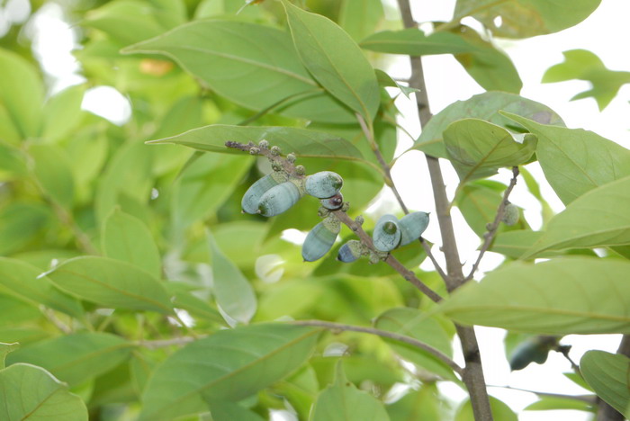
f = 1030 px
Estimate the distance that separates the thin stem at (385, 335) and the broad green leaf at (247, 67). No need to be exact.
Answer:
14 cm
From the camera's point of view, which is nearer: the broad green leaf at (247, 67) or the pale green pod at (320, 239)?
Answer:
the pale green pod
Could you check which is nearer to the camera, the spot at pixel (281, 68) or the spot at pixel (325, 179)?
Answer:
the spot at pixel (325, 179)
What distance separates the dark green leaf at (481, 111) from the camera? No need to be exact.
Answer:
42 cm
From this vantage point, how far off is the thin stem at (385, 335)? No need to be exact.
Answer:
43 cm
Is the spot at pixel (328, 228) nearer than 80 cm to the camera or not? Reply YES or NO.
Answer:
YES
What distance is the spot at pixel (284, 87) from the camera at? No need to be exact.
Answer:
48 cm
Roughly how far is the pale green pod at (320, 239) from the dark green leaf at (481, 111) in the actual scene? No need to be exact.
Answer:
9 cm
